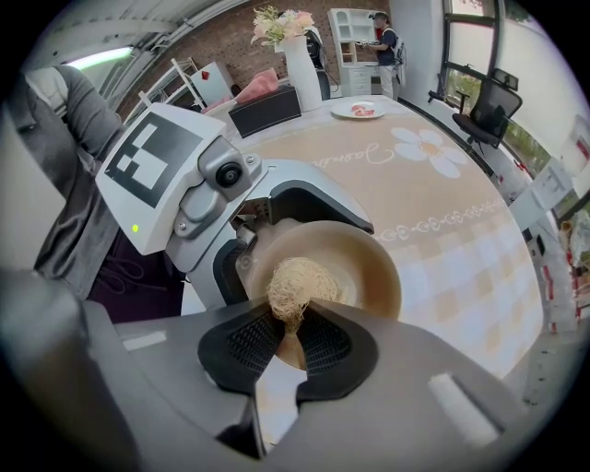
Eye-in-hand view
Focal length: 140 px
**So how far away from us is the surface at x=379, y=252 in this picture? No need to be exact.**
10 centimeters.

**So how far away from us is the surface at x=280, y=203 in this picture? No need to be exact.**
14 centimeters.

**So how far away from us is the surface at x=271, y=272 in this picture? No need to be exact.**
12 centimeters.

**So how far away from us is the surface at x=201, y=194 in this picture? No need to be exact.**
10 centimeters.

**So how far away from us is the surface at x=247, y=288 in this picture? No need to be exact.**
16 centimeters.

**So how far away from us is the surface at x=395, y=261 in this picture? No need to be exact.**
13 centimeters.

